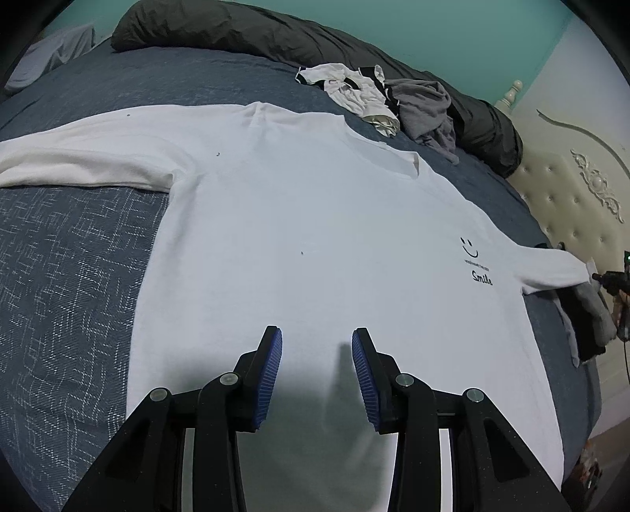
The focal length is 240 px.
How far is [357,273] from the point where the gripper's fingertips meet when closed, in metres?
0.07

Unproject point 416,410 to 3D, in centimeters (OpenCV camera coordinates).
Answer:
(3.1, 4.2, 6.2)

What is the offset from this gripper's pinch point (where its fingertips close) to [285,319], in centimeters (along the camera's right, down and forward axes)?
(-1.5, -0.8, 0.4)

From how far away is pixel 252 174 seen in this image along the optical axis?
0.613 feet

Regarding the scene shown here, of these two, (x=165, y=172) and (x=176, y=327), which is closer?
(x=176, y=327)

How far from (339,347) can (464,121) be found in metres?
0.91

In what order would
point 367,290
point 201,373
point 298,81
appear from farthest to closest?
1. point 298,81
2. point 367,290
3. point 201,373

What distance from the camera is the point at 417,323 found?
0.17 metres

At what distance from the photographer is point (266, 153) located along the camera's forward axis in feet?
0.70

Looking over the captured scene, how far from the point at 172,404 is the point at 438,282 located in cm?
22.7

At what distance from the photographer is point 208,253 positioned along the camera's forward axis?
0.447 feet

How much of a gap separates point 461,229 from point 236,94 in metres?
0.40

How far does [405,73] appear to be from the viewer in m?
0.61

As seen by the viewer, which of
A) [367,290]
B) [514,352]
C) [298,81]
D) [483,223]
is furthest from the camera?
[298,81]

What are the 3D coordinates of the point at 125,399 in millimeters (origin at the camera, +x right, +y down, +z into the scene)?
(-91, 62, 81)

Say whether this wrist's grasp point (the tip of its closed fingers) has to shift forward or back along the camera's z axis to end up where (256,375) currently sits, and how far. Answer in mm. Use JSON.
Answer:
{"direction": "back", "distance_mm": 50}

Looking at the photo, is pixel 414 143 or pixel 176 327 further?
pixel 414 143

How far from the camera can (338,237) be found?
188 mm

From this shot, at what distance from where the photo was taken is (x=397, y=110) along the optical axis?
0.51 m

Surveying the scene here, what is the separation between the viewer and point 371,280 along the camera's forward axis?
0.18 metres

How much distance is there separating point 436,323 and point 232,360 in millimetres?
158

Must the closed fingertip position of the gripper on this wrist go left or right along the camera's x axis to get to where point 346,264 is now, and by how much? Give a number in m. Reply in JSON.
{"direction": "right", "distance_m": 0.024}

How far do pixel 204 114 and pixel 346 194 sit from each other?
181 millimetres

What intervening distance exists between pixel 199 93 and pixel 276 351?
36.3cm

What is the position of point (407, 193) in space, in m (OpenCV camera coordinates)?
(0.122, -0.101, 0.291)

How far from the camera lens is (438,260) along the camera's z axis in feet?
0.77

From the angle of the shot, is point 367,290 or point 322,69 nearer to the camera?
point 367,290
